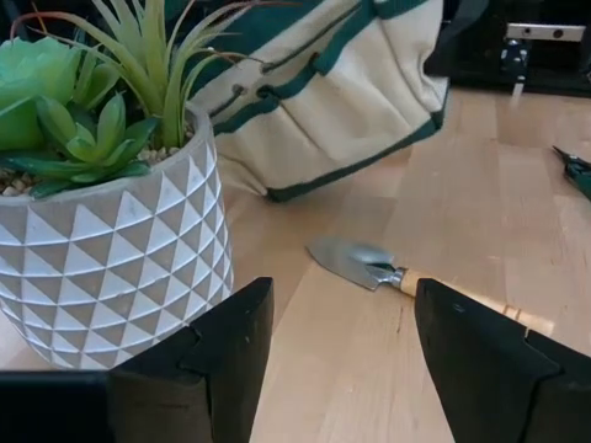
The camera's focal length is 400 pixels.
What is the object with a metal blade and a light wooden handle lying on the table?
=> It is a small garden trowel.
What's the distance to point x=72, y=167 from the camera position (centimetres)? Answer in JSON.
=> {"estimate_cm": 16.5}
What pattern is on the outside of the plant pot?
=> The pot has a repeating pattern of white and grey triangles.
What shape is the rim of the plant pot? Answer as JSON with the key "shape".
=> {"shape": "round"}
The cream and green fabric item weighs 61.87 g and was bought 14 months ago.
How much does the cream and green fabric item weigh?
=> The cream and green fabric item weighs 61.87 g.
